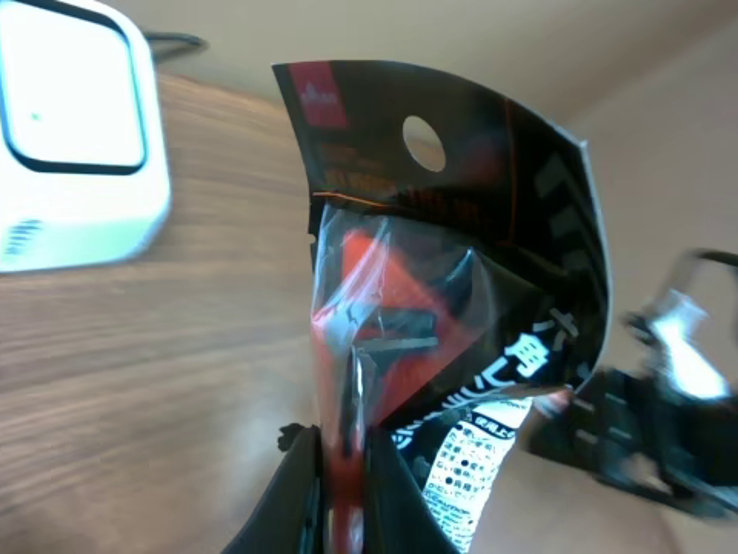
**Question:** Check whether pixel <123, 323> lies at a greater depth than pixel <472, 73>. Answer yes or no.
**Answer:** no

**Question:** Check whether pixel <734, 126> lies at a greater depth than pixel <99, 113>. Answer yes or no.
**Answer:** yes

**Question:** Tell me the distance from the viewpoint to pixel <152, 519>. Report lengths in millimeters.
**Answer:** 256 mm

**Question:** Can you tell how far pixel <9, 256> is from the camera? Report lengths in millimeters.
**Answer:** 246 mm

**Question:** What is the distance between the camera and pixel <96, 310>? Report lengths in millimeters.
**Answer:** 280 mm

